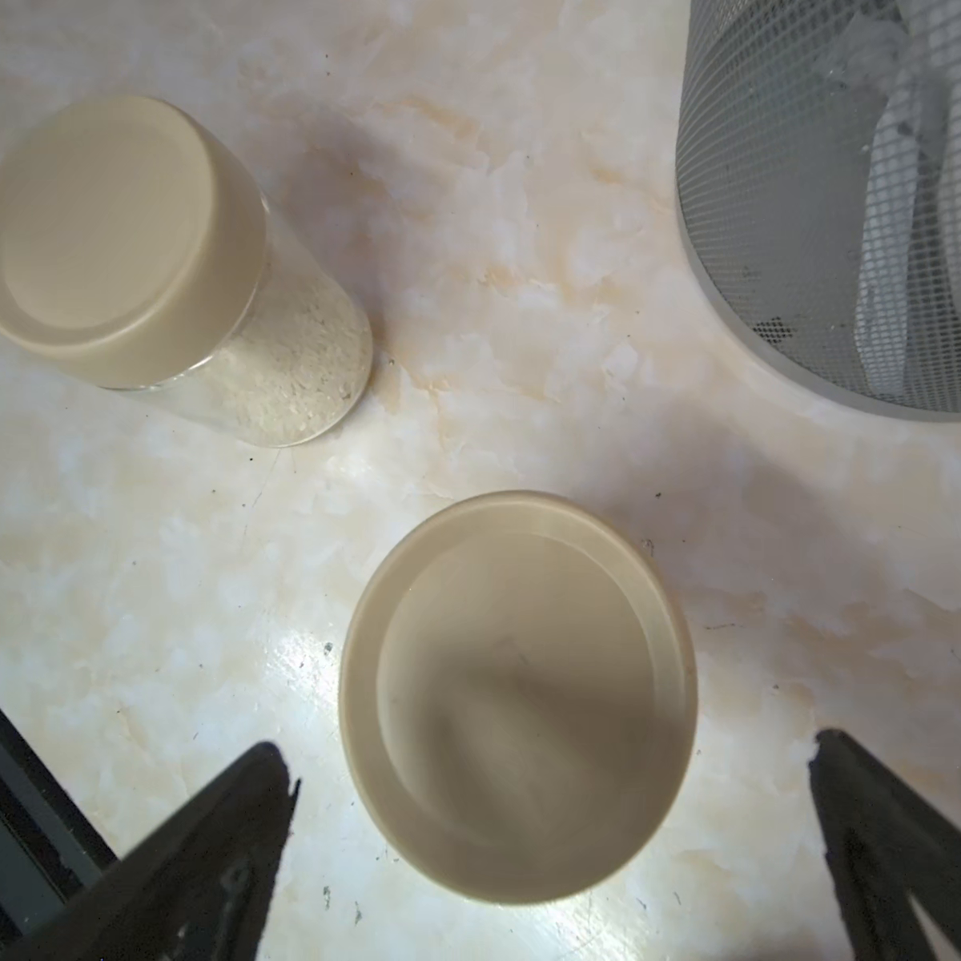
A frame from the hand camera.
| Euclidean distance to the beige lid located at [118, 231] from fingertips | 0.18m |
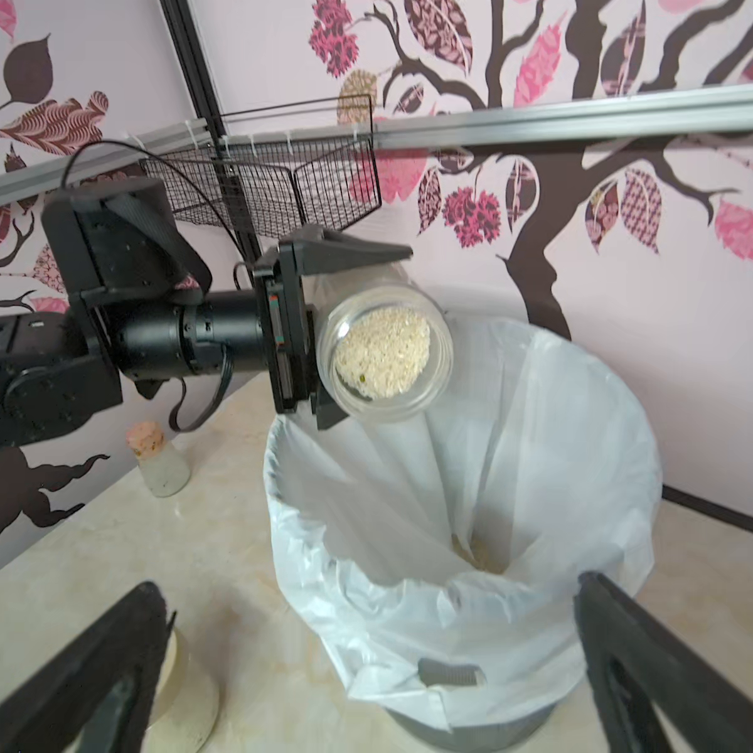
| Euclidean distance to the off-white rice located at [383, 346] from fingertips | 0.17m |
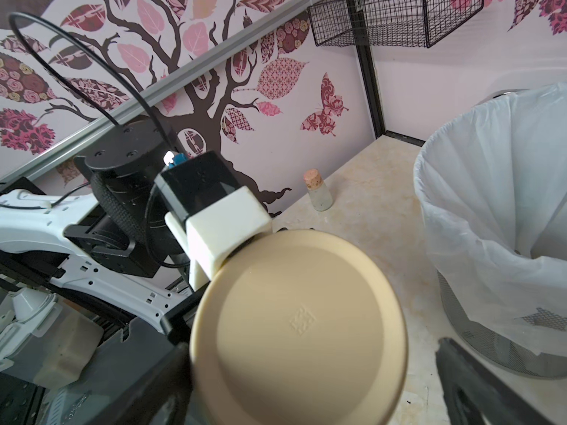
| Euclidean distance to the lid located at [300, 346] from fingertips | 0.01m |
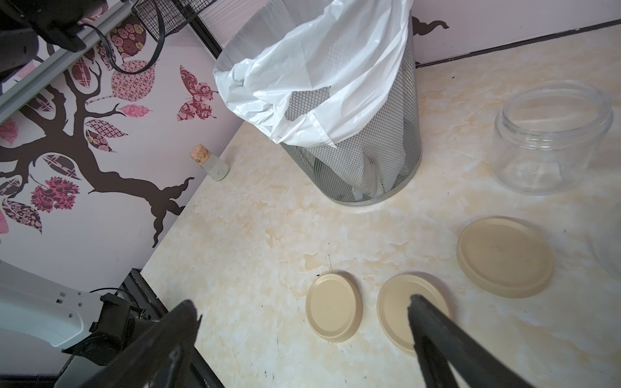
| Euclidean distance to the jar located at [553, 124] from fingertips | 0.34m |
